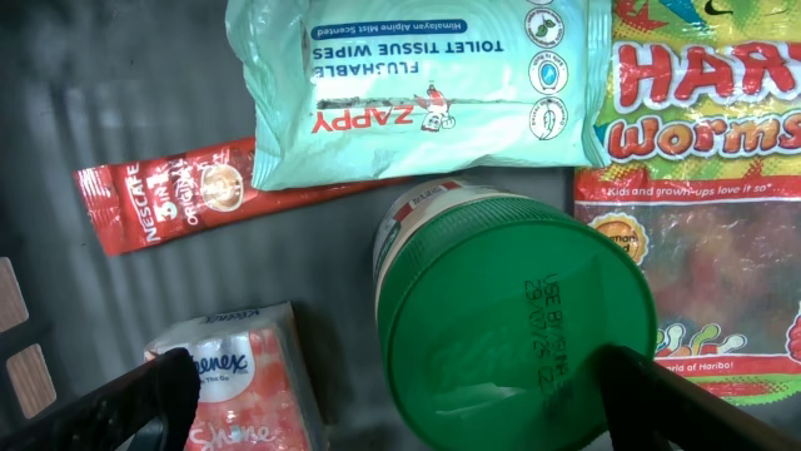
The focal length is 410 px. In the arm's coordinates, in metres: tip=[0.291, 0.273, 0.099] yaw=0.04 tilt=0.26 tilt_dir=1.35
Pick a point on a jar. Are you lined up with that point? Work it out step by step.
Jar: pixel (513, 327)
Where the gripper would land: (397, 370)
Offset right in the image ≈ 0.026 m
Offset up in the image ≈ 0.014 m
Image right, in the arm's axes = (cos(yaw), sin(yaw)) = (cos(0.04), sin(0.04)) = (0.999, 0.040)
Image up, in the arm's axes = (-sin(yaw), cos(yaw)) = (-0.040, 0.999)
Move = offset right × image right + offset up × image up = 0.026 × (0.999, 0.040) + 0.014 × (-0.040, 0.999) = (0.025, 0.015) m
Goal = tip + move = (0.291, 0.273) + (0.025, 0.015) = (0.316, 0.288) m
Distance to move = √(0.025² + 0.015²) = 0.029 m
Lined up (within 0.02 m)? 0.029 ≥ 0.02, so no
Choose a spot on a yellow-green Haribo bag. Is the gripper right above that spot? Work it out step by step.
Yellow-green Haribo bag: pixel (701, 149)
Where the gripper would land: (397, 370)
Offset right in the image ≈ 0.115 m
Offset up in the image ≈ 0.051 m
Image right, in the arm's axes = (cos(yaw), sin(yaw)) = (cos(0.04), sin(0.04)) = (0.999, 0.040)
Image up, in the arm's axes = (-sin(yaw), cos(yaw)) = (-0.040, 0.999)
Move = offset right × image right + offset up × image up = 0.115 × (0.999, 0.040) + 0.051 × (-0.040, 0.999) = (0.113, 0.056) m
Goal = tip + move = (0.291, 0.273) + (0.113, 0.056) = (0.404, 0.329) m
Distance to move = √(0.113² + 0.056²) = 0.126 m
Lined up (within 0.02 m)? 0.126 ≥ 0.02, so no
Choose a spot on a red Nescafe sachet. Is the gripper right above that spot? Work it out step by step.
Red Nescafe sachet: pixel (164, 199)
Where the gripper would land: (397, 370)
Offset right in the image ≈ -0.086 m
Offset up in the image ≈ 0.030 m
Image right, in the arm's axes = (cos(yaw), sin(yaw)) = (cos(0.04), sin(0.04)) = (0.999, 0.040)
Image up, in the arm's axes = (-sin(yaw), cos(yaw)) = (-0.040, 0.999)
Move = offset right × image right + offset up × image up = -0.086 × (0.999, 0.040) + 0.030 × (-0.040, 0.999) = (-0.087, 0.027) m
Goal = tip + move = (0.291, 0.273) + (-0.087, 0.027) = (0.204, 0.300) m
Distance to move = √((-0.087)² + 0.027²) = 0.091 m
Lined up (within 0.02 m)? 0.091 ≥ 0.02, so no
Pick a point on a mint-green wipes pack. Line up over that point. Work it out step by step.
Mint-green wipes pack: pixel (426, 87)
Where the gripper would land: (397, 370)
Offset right in the image ≈ 0.013 m
Offset up in the image ≈ 0.071 m
Image right, in the arm's axes = (cos(yaw), sin(yaw)) = (cos(0.04), sin(0.04)) = (0.999, 0.040)
Image up, in the arm's axes = (-sin(yaw), cos(yaw)) = (-0.040, 0.999)
Move = offset right × image right + offset up × image up = 0.013 × (0.999, 0.040) + 0.071 × (-0.040, 0.999) = (0.010, 0.071) m
Goal = tip + move = (0.291, 0.273) + (0.010, 0.071) = (0.301, 0.344) m
Distance to move = √(0.010² + 0.071²) = 0.072 m
Lined up already (within 0.02 m)? 0.072 ≥ 0.02, so no
